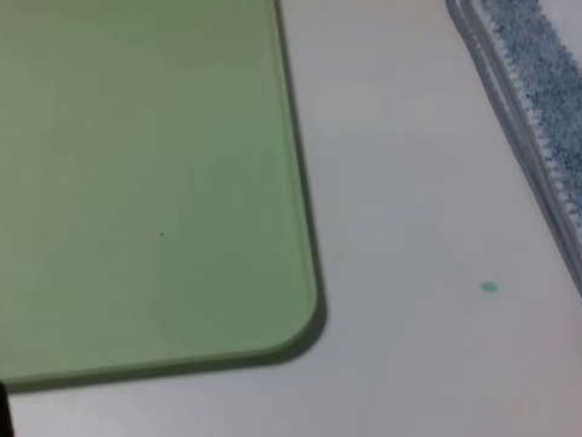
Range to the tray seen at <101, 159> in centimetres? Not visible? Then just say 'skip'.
46.4
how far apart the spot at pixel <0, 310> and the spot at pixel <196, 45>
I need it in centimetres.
23.2
